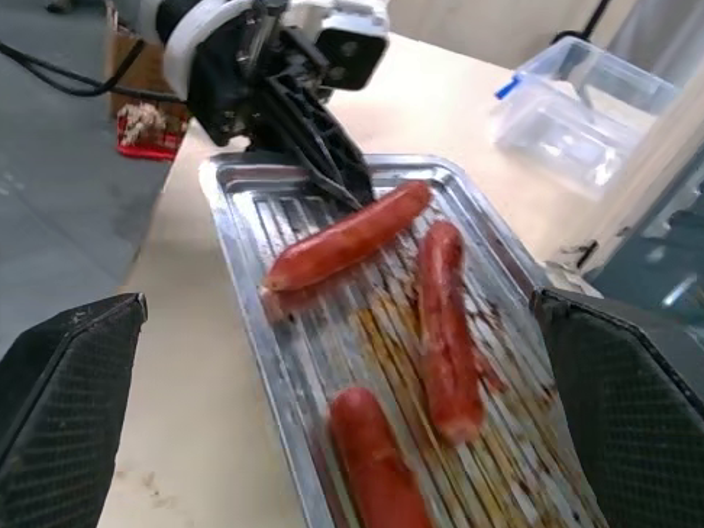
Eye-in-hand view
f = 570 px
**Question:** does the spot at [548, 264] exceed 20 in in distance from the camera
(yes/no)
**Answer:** No.

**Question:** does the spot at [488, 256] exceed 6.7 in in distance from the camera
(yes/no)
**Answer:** Yes.

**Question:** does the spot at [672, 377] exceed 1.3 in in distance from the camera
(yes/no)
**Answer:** Yes.

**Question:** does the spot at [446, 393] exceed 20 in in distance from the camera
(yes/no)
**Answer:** No.

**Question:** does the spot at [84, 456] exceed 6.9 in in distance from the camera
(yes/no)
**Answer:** No.

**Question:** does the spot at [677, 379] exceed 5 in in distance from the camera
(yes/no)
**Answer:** No.

